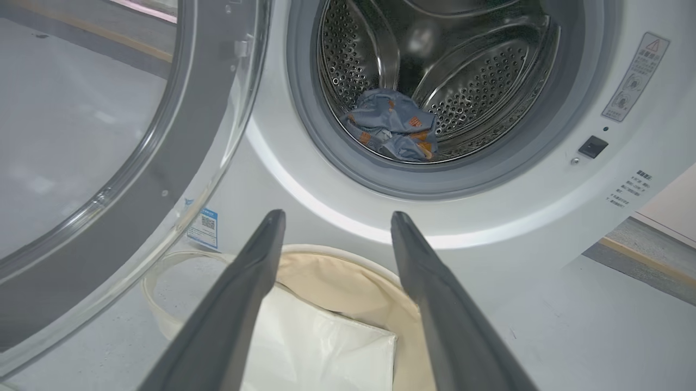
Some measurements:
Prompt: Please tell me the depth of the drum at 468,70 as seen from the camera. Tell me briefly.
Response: Roughly 58.7 cm.

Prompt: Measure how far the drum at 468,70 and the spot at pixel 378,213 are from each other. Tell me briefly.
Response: About 40.7 cm, straight-line.

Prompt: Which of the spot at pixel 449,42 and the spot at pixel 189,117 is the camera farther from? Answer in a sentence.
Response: The spot at pixel 449,42 sits farther back.

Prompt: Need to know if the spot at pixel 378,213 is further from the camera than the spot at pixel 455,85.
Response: nope

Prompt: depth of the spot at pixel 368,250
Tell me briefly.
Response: Looks like 44.9 cm.

